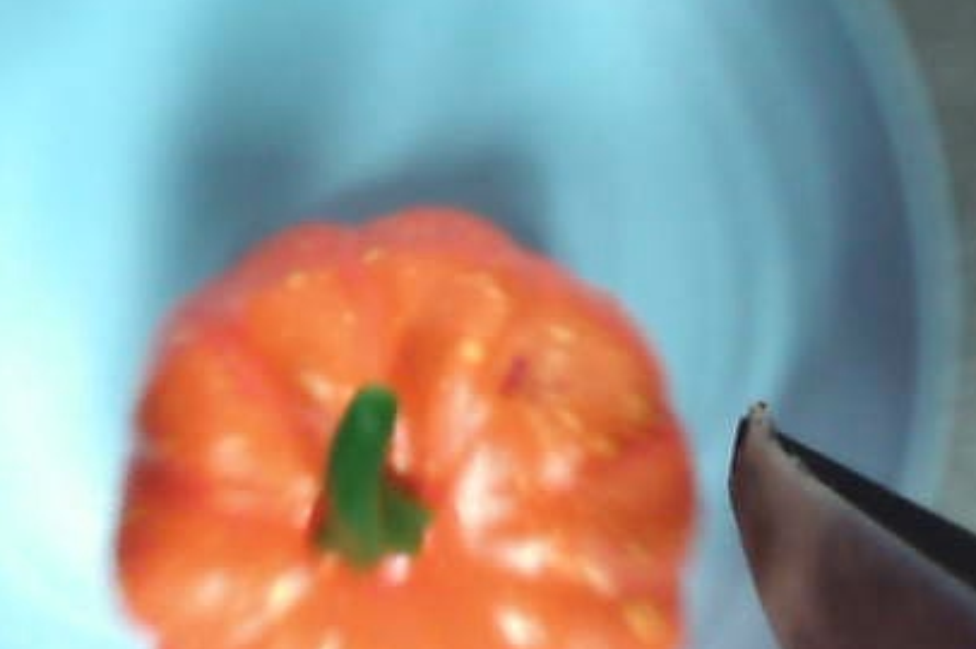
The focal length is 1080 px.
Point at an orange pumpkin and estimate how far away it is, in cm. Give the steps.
Location: (453, 575)
Edges: (134, 451), (689, 542)
Span in pixels = √((689 − 134)² + (542 − 451)²) = 562 px
True span ≈ 6.9 cm
Depth = focal length × true span ÷ span in pixels = 1080 × 6.9 ÷ 562 = 13.3 cm
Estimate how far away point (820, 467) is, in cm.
11.8
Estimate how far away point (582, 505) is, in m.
0.129
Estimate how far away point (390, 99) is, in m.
0.180
